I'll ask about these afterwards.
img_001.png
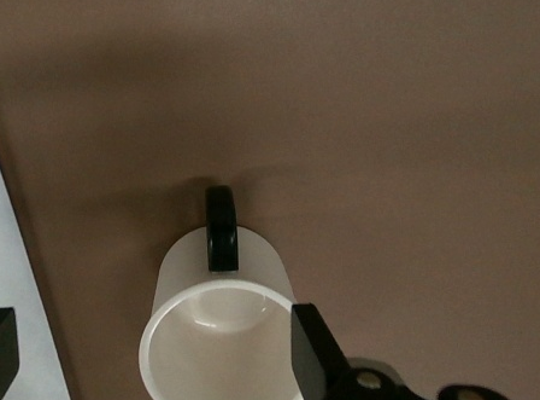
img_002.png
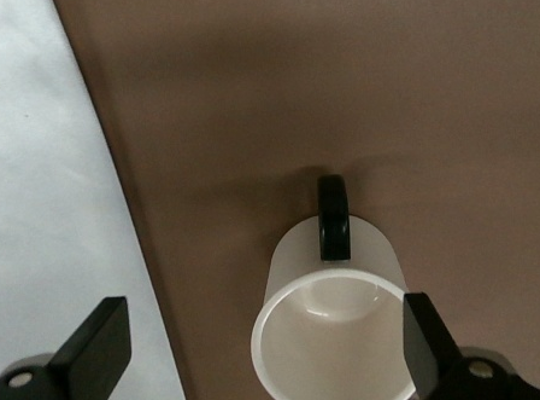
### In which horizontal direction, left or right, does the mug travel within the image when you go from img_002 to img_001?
left

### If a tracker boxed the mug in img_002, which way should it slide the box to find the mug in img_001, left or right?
left

